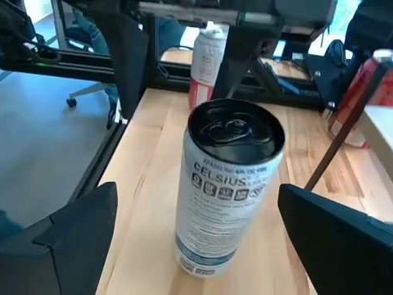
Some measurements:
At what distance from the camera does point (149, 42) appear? 416 millimeters.
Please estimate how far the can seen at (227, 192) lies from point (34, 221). 1255 millimeters.
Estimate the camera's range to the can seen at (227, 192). 143 millimeters.
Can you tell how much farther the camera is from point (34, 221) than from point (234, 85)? 938 millimeters.
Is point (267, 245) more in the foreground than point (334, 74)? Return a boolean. True
